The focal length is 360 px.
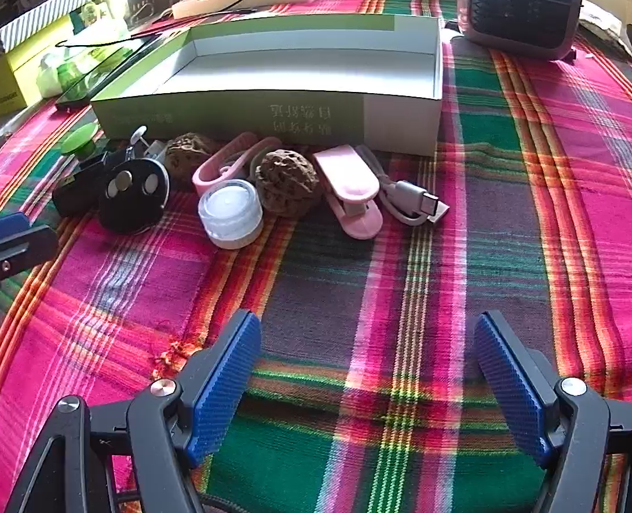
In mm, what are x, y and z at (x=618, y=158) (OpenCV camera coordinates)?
(192, -60, 161)

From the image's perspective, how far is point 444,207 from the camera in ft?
0.487

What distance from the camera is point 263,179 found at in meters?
0.151

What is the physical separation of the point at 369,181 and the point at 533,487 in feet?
0.423

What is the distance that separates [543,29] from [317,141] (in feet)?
0.772

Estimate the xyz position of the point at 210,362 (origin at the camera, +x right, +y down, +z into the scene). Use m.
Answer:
(-0.028, 0.028, 0.088)

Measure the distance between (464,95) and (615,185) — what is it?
12.0 centimetres

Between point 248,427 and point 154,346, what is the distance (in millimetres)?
52

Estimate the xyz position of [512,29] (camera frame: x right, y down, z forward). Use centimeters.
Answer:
(16.9, -20.0, 23.2)

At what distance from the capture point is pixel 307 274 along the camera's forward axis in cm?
14.5

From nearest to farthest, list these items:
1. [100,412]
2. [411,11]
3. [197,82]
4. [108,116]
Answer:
1. [100,412]
2. [108,116]
3. [197,82]
4. [411,11]

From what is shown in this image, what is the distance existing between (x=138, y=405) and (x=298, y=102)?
0.153 m

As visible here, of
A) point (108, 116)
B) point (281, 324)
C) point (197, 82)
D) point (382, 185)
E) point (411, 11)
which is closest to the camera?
point (281, 324)

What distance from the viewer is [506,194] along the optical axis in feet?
0.511

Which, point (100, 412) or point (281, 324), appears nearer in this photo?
point (100, 412)

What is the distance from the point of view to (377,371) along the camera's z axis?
11.6 cm

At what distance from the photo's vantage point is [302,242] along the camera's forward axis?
0.508ft

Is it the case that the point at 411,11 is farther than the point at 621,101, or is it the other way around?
the point at 411,11

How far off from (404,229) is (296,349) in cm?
6.9

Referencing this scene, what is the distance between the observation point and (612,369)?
0.311 ft

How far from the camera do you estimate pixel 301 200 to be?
0.151m

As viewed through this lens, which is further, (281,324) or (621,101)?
(621,101)

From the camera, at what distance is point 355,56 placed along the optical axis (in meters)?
0.259
